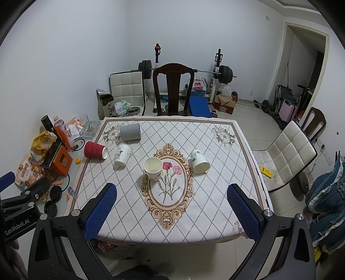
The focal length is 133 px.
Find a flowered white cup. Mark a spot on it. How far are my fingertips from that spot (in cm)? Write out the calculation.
Where the fingertips would meet: pixel (172, 183), depth ≈ 12.9 cm
Flowered white cup: pixel (199, 161), depth ≈ 52.7 cm
Ahead = object depth − fingertip depth = 52.7 − 12.9 = 39.8 cm
Right of the fingertips ≈ 11.1 cm
Down from the fingertips ≈ 2.6 cm
Distance = √(ahead² + right² + down²) = √(39.8² + 11.1² + 2.6²) = 41.4 cm
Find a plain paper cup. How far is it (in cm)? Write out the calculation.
Pixel: (153, 168)
Opposite edges: (152, 156), (152, 180)
Size in pixels = 180 − 156 = 24 px
Actual size ≈ 9.3 cm
Depth = focal length × actual size ÷ size in pixels = 133 × 9.3 ÷ 24 = 51.5 cm
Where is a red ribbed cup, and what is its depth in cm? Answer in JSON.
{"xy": [94, 150], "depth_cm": 55.0}
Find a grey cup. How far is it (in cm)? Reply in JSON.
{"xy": [130, 132], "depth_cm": 63.6}
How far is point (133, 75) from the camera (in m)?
1.27
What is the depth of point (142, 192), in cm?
49.7
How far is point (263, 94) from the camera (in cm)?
235.3
